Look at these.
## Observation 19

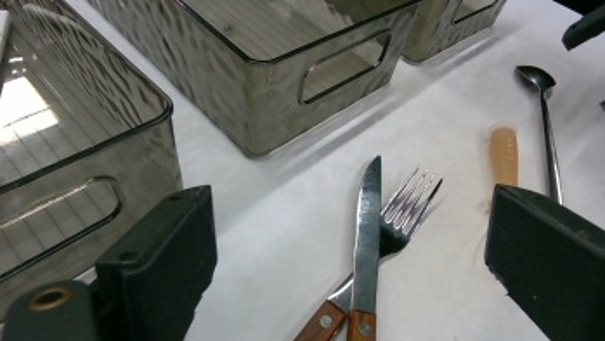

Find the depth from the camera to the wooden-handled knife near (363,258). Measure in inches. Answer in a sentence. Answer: It's 8.1 inches away.
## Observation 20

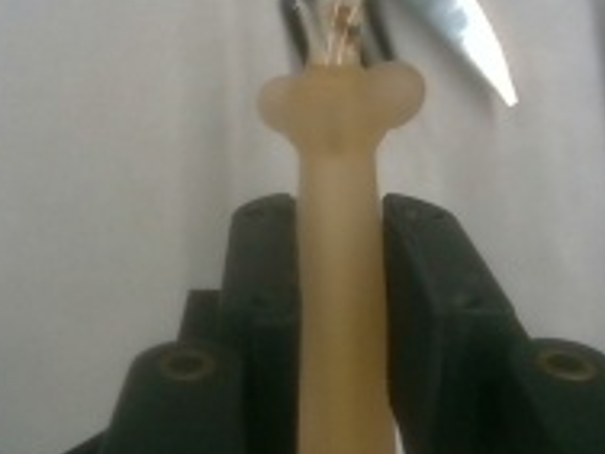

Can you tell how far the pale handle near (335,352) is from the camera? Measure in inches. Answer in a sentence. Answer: The camera is 3.4 inches from the pale handle near (335,352).
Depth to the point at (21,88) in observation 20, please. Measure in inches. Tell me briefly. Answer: 6.6 inches or so.
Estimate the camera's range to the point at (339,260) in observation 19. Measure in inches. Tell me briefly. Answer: Roughly 8.3 inches from the viewpoint.
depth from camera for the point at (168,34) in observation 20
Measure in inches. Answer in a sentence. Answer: I'd estimate 6.8 inches.
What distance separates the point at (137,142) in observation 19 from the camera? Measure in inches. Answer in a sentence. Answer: It's roughly 6.2 inches from the lens.
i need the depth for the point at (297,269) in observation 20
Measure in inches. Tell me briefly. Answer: 3.2 inches or so.
